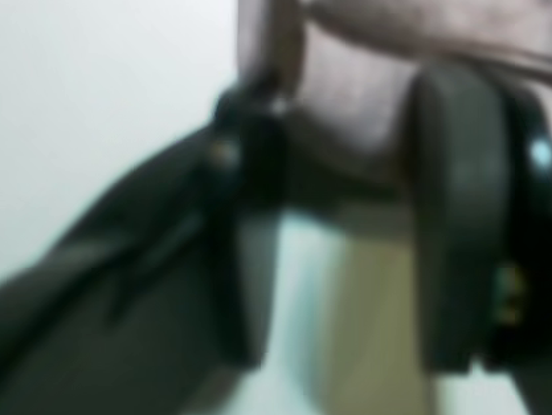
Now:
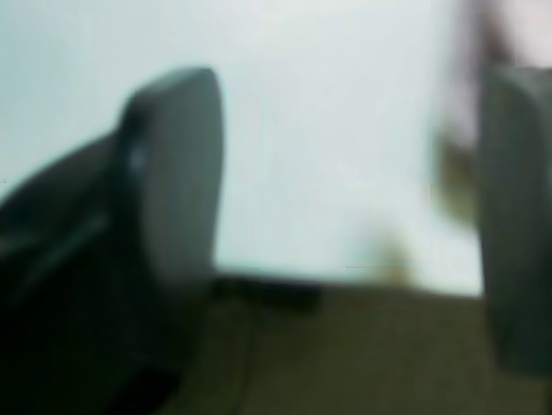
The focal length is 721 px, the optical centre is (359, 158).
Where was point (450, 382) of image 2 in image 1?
out of view
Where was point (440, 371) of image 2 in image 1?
out of view
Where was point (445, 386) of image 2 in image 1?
out of view
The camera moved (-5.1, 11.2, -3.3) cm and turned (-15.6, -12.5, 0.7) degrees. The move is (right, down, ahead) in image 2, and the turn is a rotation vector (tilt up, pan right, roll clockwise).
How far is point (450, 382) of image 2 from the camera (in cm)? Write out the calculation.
Match in image 1: out of view, so can't triangulate
Depth: about 98.1 cm
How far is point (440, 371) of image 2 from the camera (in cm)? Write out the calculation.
Match in image 1: out of view, so can't triangulate
Depth: about 97.8 cm
